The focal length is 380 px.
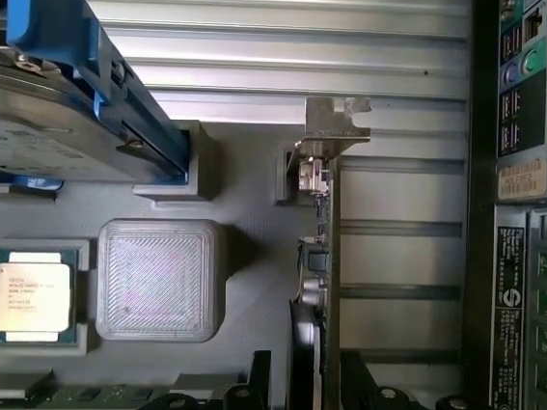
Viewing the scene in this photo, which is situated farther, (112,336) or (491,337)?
(491,337)

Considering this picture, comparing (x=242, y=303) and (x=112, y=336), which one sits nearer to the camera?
(x=112, y=336)

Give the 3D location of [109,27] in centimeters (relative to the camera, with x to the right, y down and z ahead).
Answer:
(-10.4, -11.2, 24.2)

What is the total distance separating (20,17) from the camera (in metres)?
0.068

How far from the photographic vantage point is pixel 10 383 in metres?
0.198

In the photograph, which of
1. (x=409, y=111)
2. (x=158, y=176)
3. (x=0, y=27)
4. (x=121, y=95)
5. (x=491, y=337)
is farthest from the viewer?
(x=409, y=111)

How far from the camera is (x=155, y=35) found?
0.242 metres

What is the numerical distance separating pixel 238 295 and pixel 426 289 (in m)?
0.115

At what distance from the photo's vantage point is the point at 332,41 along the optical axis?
0.242 meters

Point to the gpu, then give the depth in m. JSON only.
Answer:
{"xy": [322, 259], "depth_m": 0.153}

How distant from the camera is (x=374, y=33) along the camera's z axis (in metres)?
0.242

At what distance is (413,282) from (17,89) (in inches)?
8.53

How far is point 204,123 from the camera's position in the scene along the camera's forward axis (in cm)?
23.6

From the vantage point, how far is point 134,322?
3.32 inches

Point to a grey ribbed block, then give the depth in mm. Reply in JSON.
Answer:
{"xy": [160, 280], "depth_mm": 85}

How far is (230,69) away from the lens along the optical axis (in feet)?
0.788

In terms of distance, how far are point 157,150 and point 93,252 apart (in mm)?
99

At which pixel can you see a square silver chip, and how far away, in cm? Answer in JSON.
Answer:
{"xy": [32, 294], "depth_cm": 20.4}

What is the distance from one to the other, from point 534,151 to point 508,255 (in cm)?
6.2

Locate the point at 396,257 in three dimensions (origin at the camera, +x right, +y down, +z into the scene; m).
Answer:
(0.075, 0.032, 0.232)

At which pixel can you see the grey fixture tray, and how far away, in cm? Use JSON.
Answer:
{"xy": [250, 270], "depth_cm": 22.3}
